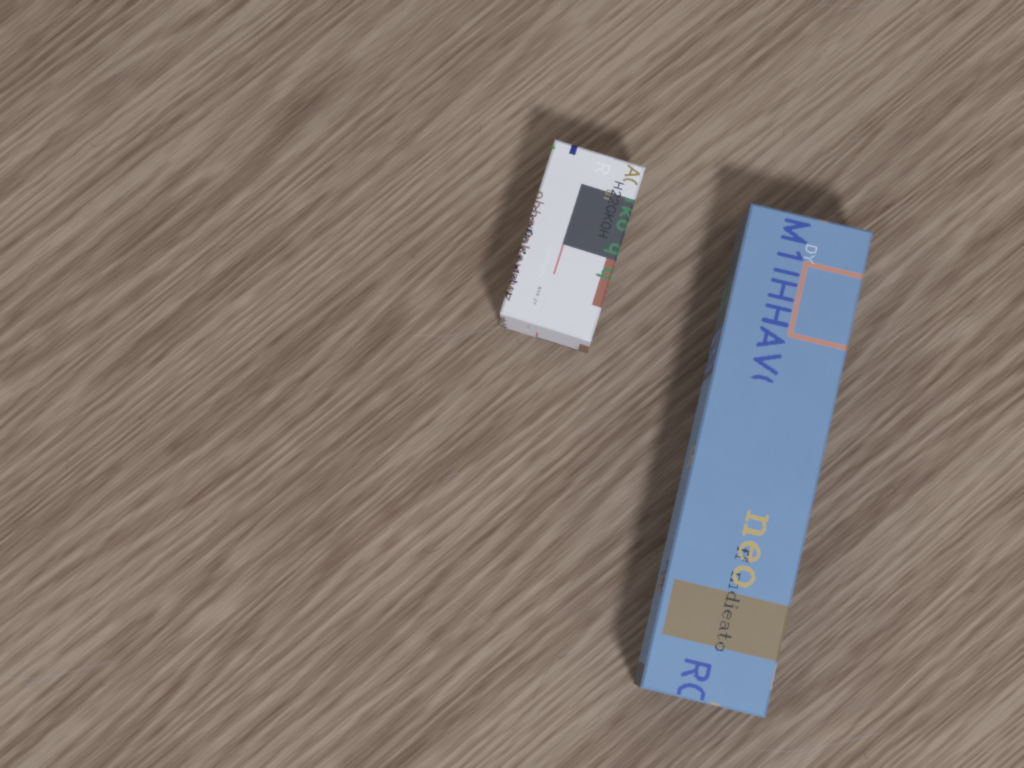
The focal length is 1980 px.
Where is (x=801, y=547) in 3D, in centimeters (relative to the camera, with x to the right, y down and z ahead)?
(10.0, 5.7, 68.5)

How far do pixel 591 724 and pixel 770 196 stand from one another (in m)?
0.21

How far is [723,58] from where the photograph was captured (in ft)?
2.44

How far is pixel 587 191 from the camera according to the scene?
0.70 metres

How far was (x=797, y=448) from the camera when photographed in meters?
0.69

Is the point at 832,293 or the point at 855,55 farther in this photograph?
the point at 855,55

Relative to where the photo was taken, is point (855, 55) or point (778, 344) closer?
point (778, 344)

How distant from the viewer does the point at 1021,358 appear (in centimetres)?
73.1

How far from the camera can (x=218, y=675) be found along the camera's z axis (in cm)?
71.8

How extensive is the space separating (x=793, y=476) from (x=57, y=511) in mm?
267

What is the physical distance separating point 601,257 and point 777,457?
9.4 centimetres

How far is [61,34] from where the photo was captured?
74.4 centimetres

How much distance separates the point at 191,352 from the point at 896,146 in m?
0.27

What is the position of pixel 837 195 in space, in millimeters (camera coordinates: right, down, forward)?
(121, -70, 737)

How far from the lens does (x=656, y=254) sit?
0.73 m

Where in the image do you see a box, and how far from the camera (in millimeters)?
(753, 460), 688 millimeters

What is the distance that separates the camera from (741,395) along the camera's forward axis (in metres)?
0.69
